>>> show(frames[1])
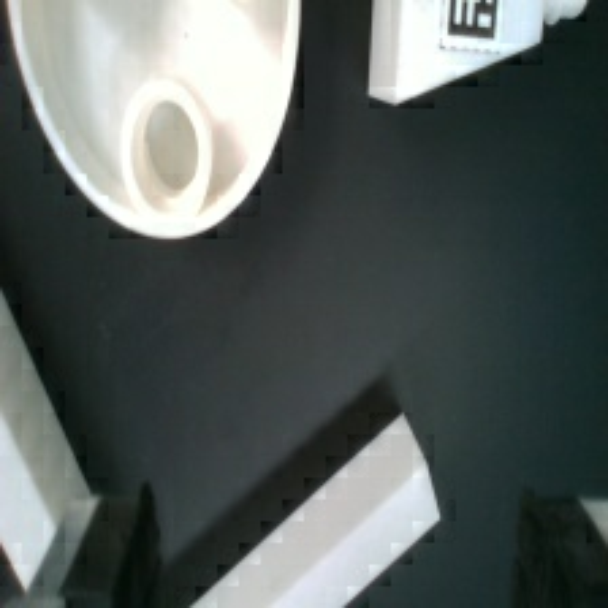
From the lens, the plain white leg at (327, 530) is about 213mm away.
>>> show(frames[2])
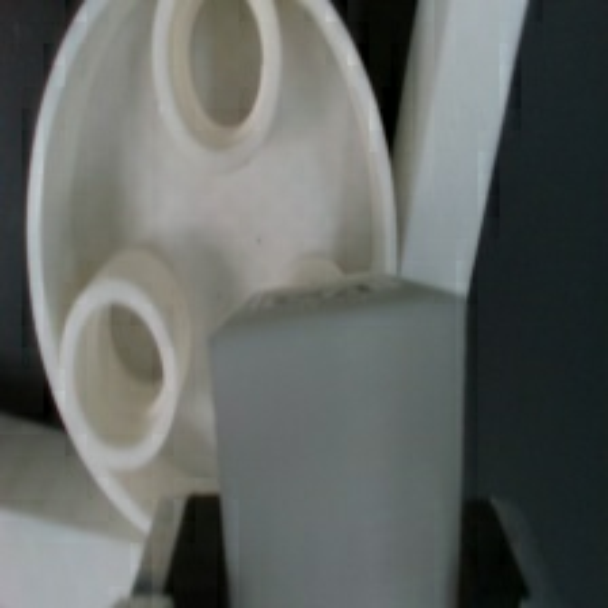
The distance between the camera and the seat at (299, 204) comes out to 141mm.
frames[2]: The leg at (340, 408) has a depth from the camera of 68mm.
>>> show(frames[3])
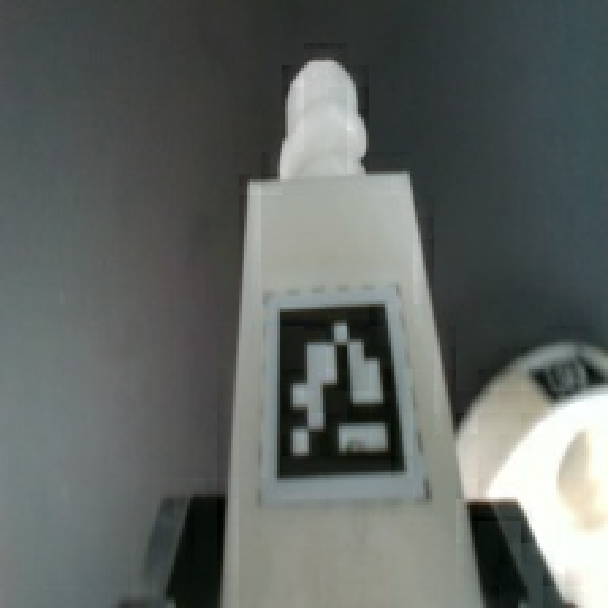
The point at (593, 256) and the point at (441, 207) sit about 61mm from each other.
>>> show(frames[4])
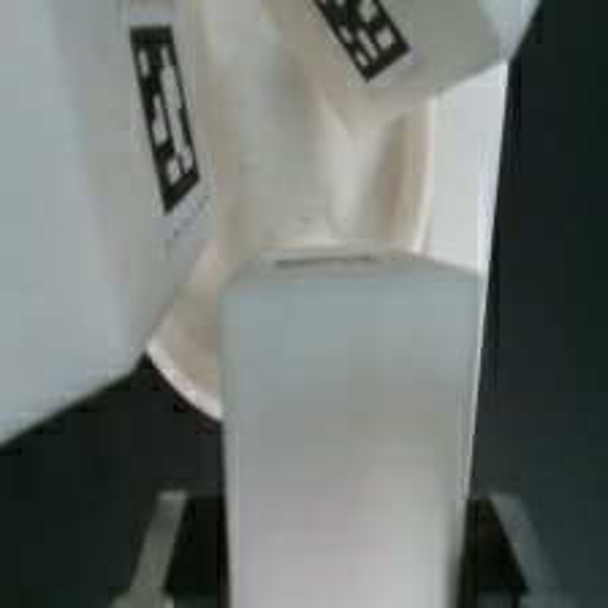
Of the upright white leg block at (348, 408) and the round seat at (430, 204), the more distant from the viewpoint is the round seat.
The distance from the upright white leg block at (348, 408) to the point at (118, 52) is 49mm.
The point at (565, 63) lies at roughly 163mm from the camera.
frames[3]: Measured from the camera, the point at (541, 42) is 158mm away.
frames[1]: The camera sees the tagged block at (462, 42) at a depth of 168mm.
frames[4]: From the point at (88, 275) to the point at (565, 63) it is 171mm.
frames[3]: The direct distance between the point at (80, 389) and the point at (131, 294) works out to 31mm.
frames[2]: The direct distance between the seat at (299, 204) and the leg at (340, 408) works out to 78mm.
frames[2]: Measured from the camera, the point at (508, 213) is 154mm away.
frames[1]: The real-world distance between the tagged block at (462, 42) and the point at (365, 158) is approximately 54mm.
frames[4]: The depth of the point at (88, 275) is 61mm.
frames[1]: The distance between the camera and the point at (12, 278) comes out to 191mm.
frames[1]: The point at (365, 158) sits 206mm from the camera.
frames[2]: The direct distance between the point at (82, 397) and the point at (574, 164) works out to 169mm.
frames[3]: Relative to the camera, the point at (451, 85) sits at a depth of 159mm.
